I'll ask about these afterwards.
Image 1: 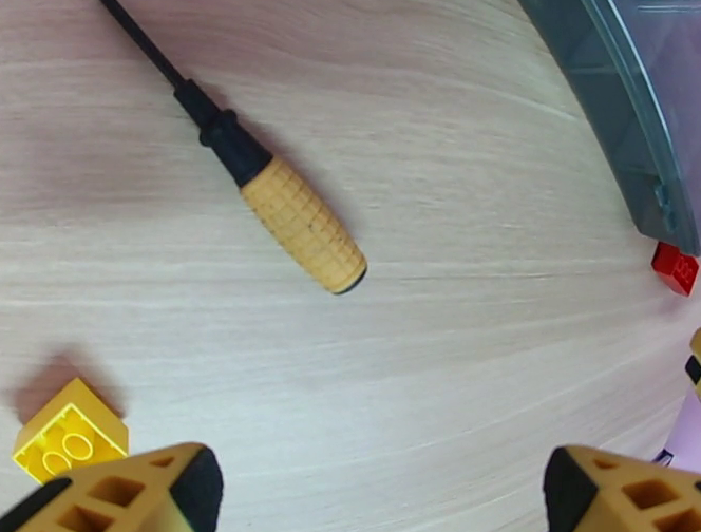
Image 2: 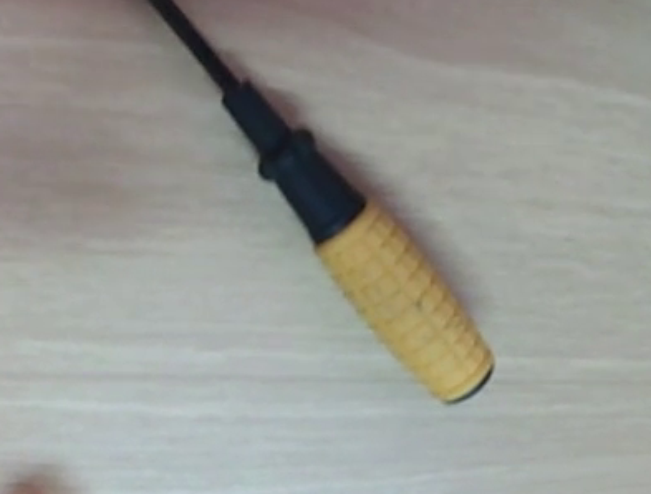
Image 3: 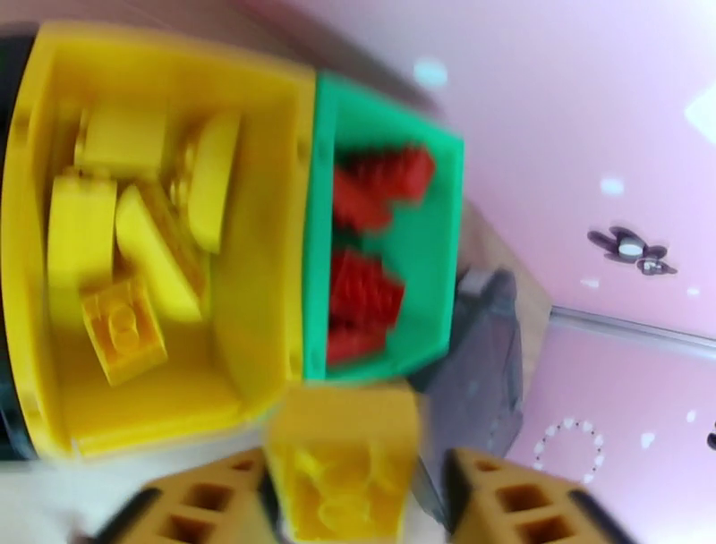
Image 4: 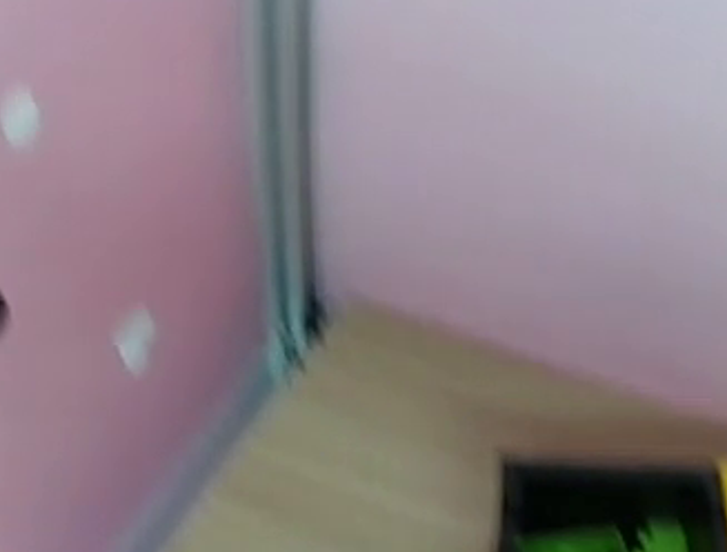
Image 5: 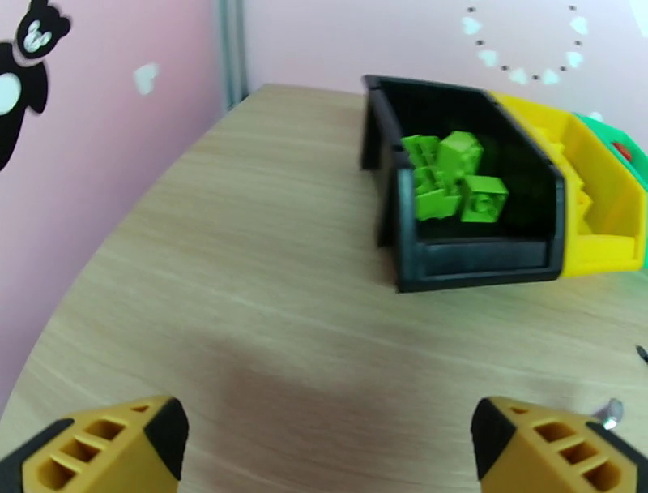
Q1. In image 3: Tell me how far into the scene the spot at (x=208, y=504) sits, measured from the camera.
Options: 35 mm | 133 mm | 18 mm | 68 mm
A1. 68 mm

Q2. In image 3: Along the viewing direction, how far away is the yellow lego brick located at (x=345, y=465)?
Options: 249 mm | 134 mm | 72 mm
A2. 72 mm

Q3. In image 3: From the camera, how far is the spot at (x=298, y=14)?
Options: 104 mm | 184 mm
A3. 184 mm

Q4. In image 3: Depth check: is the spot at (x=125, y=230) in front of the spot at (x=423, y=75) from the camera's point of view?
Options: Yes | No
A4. Yes

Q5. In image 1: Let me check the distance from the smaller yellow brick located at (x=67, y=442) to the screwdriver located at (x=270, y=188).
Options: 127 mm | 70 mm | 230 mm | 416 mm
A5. 127 mm

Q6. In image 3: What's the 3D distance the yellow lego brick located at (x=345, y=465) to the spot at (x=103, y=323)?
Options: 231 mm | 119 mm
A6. 119 mm

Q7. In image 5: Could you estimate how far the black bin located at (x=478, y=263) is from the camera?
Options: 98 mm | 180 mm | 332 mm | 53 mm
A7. 180 mm

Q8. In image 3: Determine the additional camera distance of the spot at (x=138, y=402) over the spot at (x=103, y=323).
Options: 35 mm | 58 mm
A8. 35 mm

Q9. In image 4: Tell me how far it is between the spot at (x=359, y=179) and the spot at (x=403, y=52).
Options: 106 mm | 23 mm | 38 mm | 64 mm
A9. 106 mm

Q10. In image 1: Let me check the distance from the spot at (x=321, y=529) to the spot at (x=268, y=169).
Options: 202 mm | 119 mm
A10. 202 mm

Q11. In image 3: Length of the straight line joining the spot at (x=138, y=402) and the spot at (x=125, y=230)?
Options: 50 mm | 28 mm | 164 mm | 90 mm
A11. 90 mm

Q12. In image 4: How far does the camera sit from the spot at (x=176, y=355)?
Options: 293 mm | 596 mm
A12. 596 mm

